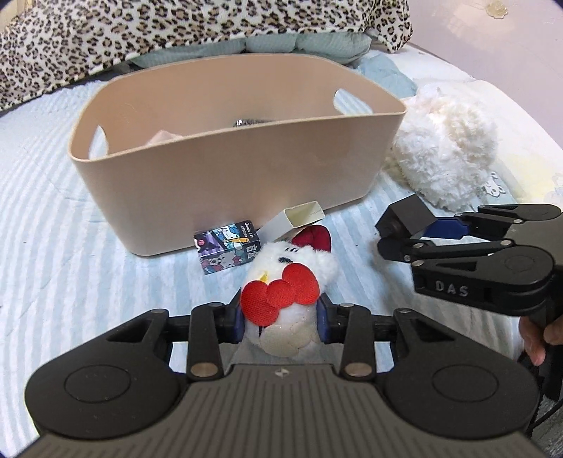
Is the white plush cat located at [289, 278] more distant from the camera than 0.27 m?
no
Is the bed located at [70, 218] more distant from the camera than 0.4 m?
no
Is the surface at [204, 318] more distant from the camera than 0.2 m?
no
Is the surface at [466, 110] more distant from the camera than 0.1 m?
yes
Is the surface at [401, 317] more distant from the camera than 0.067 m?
yes
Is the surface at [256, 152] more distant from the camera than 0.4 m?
no
